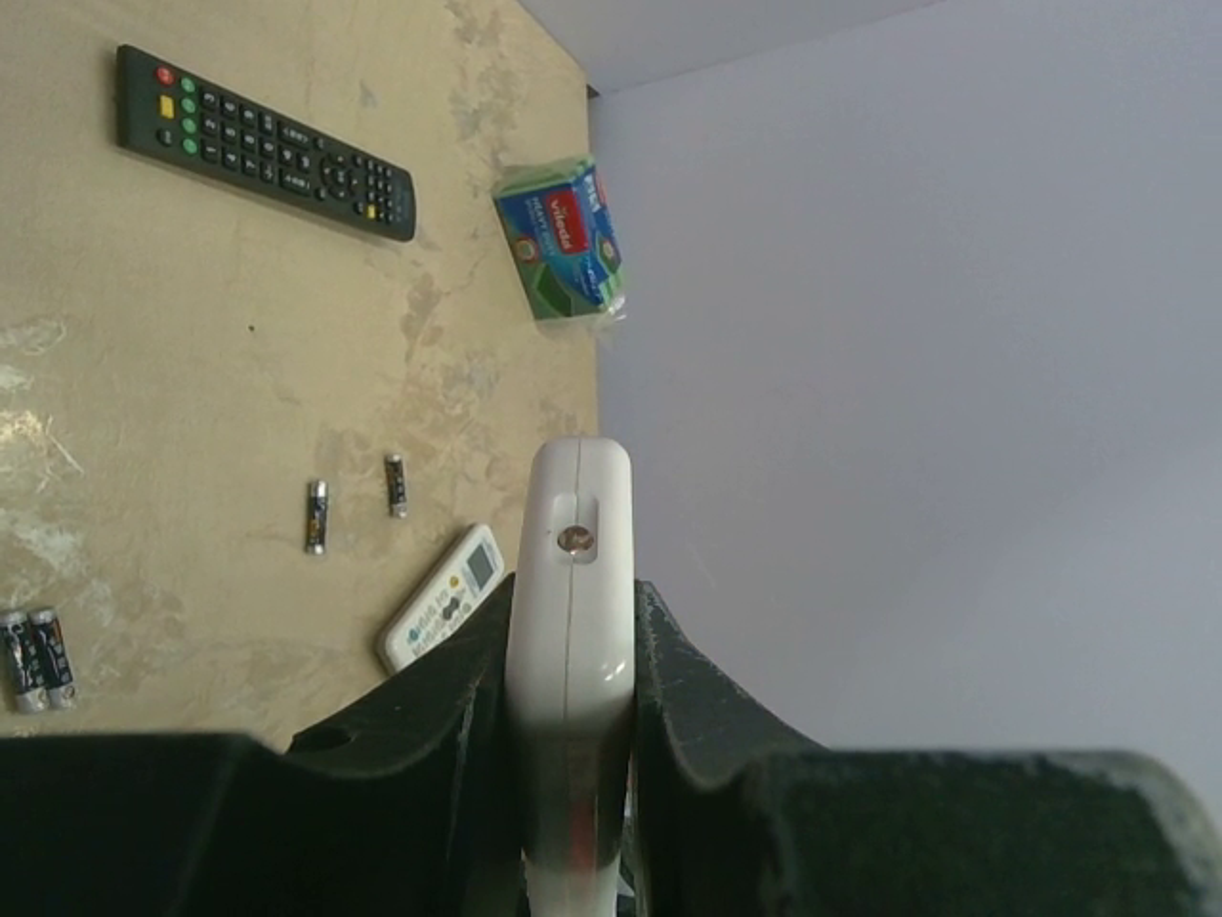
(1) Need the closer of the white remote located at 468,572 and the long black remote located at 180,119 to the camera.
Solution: long black remote
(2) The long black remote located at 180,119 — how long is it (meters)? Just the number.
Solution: 0.180
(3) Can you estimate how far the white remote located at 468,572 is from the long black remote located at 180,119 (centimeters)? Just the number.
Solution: 32.3
